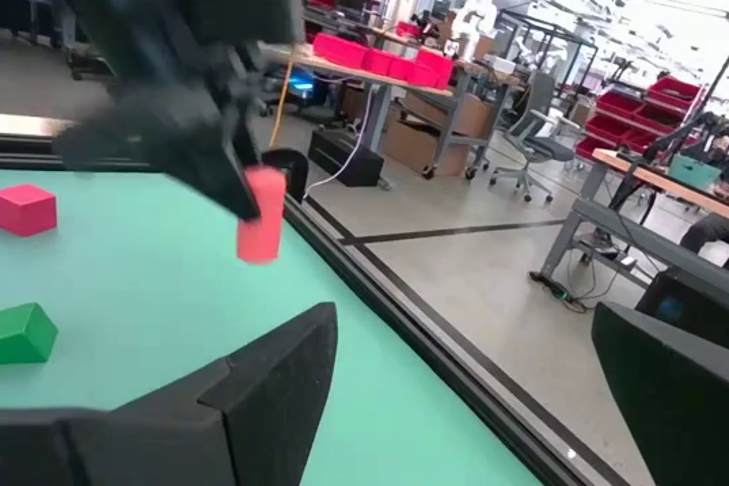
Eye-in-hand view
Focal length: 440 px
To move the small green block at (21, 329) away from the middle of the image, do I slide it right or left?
left
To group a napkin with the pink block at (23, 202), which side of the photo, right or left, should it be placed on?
left
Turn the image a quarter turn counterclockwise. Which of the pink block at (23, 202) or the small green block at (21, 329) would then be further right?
the small green block
